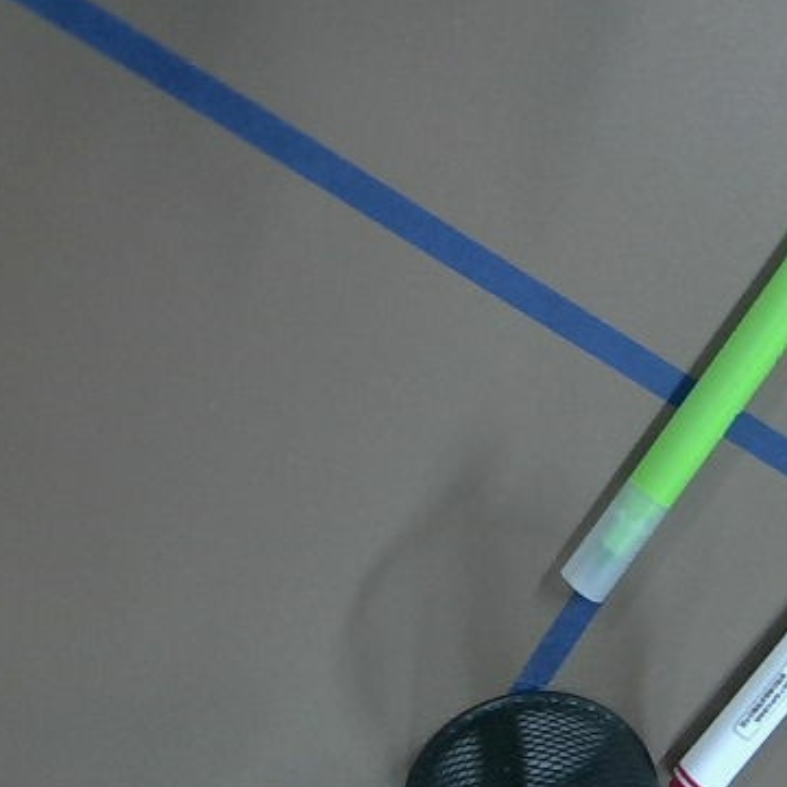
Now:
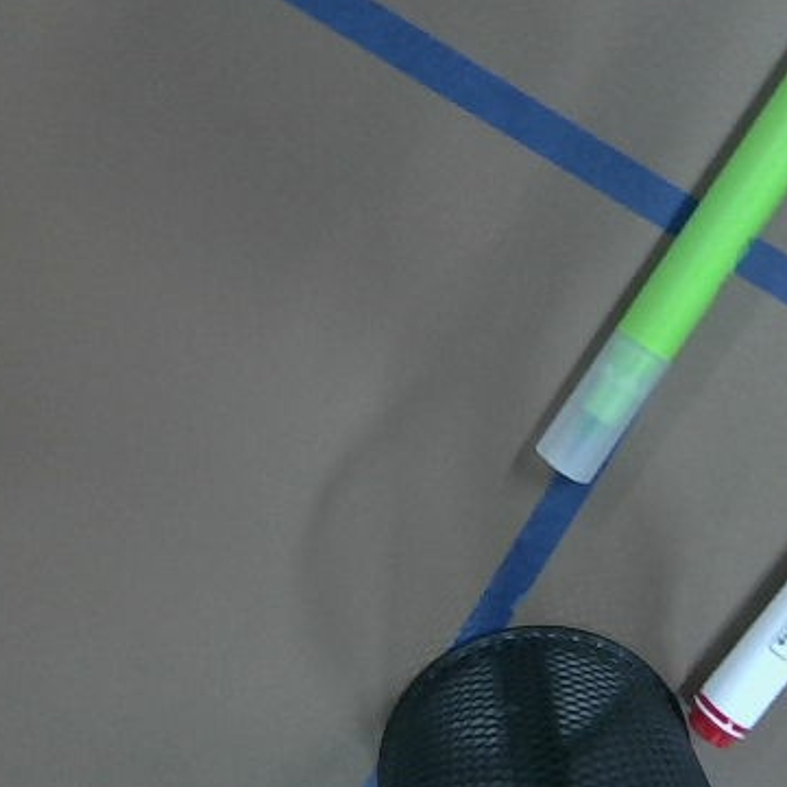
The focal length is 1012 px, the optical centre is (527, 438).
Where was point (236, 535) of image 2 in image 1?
[310, 637]
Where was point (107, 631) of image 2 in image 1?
[197, 715]
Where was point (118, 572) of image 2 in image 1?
[210, 667]
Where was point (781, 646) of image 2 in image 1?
[743, 728]
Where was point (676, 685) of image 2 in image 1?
[659, 756]
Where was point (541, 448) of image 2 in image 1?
[565, 572]
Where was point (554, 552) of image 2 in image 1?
[568, 652]
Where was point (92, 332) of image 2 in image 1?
[201, 473]
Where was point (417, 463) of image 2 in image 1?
[460, 580]
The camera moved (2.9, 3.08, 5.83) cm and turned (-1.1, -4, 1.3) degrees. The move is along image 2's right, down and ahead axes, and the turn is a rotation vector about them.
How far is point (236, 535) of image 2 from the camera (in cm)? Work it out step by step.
In image 1: (310, 637)
Lens distortion: small
With the camera's turn undone = (310, 637) rotated by (1.1, 4, -1.3) degrees = (388, 619)
Disparity in x = 388 - 236 = 152 px
Pixels from centre = 388 - 527 = -139 px
Depth = (focal length * move right - pixels from centre * move ahead) / disparity = (1012 * 2.9 - (-139) * 5.83) / 152 = (2934.8 - (-810.37)) / 152 = 3745.17 / 152 = 24.6 cm
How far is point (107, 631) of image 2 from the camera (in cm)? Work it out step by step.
In image 1: (197, 715)
Lens distortion: small
With the camera's turn undone = (197, 715) rotated by (1.1, 4, -1.3) degrees = (281, 695)
Disparity in x = 281 - 107 = 174 px
Pixels from centre = 281 - 527 = -246 px
Depth = (focal length * move right - pixels from centre * move ahead) / disparity = (1012 * 2.9 - (-246) * 5.83) / 174 = (2934.8 - (-1434.18)) / 174 = 4368.98 / 174 = 25.1 cm
